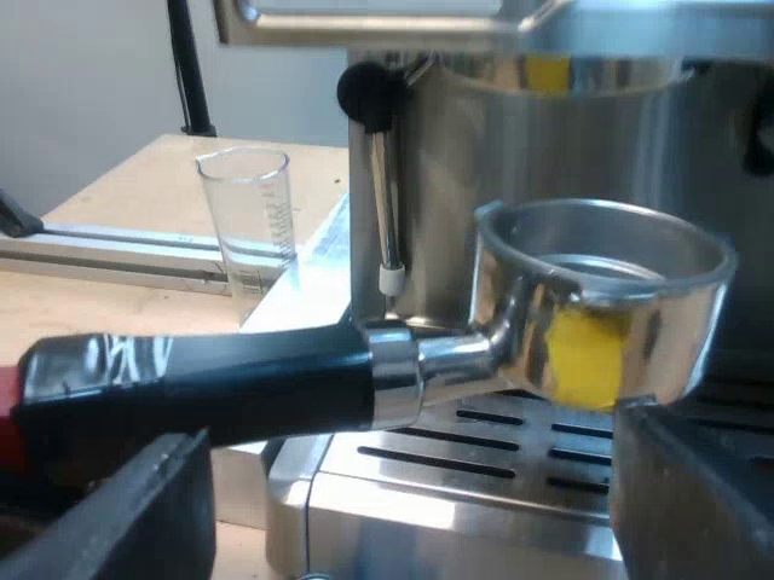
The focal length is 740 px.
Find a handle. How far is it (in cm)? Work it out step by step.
Location: (100, 393)
Edges: (11, 415), (372, 377)
Apparent size = √((372 − 11)² + (415 − 377)²) = 363 px
Real size ≈ 7.2 cm
Distance from the camera = focal length × real size / apparent size = 740 × 7.2 / 363 = 14.7 cm
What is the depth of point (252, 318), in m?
0.41
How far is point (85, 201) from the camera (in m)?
0.67
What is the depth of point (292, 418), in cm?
16.1
